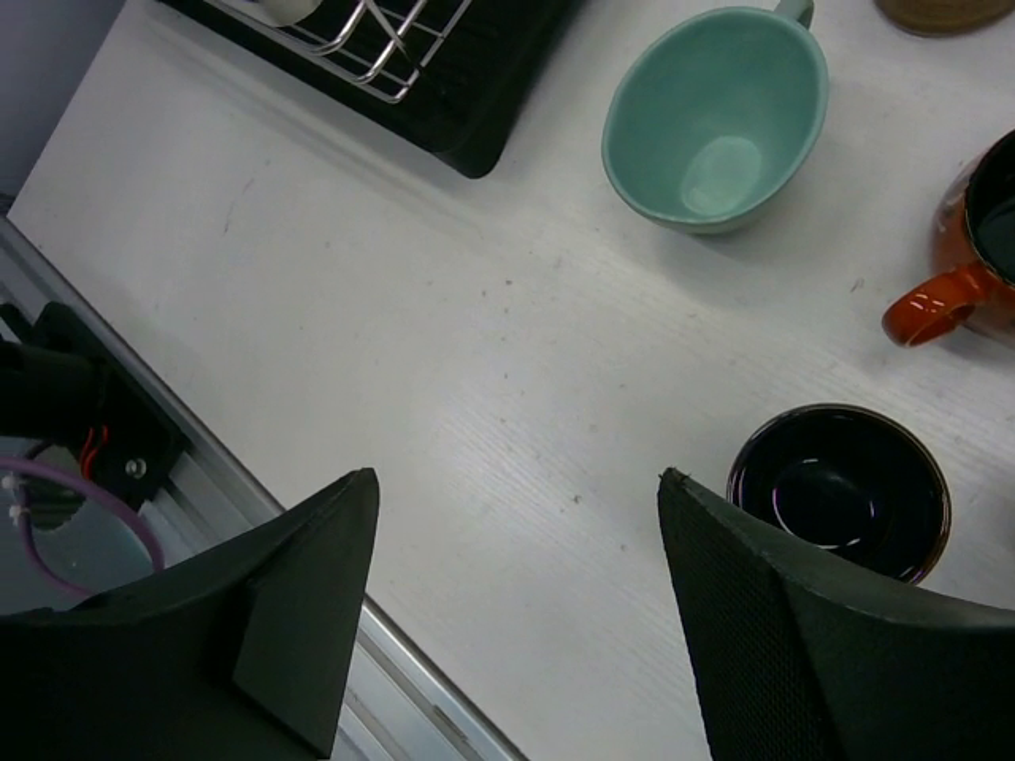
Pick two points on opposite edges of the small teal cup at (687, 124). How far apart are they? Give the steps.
True size ≈ 8.5 cm
Edges: (603, 136), (825, 107)
Apparent size = √((825 - 603)² + (136 - 107)²) = 224 px
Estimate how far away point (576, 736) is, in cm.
28.7
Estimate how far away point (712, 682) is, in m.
0.104
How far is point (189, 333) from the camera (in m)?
0.436
